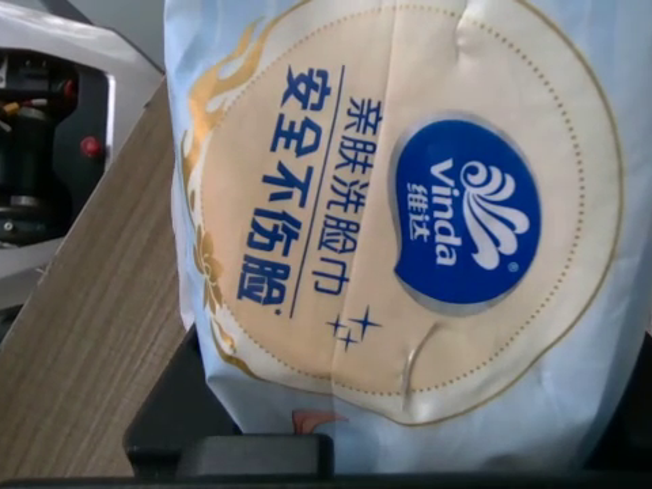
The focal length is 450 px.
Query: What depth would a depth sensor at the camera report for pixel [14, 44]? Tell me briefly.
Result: Seen from the camera, pixel [14, 44] lies at a depth of 30.0 in.
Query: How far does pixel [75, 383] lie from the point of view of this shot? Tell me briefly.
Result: Pixel [75, 383] sits 8.1 in from the camera.
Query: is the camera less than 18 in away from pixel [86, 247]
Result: Yes
